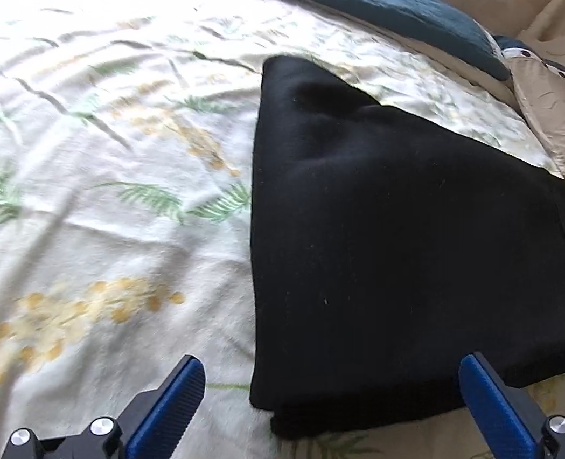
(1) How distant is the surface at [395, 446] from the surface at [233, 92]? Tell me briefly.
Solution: ~265 millimetres
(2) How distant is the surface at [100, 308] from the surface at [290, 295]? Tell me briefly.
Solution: ~83 millimetres
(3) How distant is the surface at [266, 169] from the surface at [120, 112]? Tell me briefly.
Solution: ~129 millimetres
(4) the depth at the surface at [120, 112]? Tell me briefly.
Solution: Somewhere near 201 millimetres.
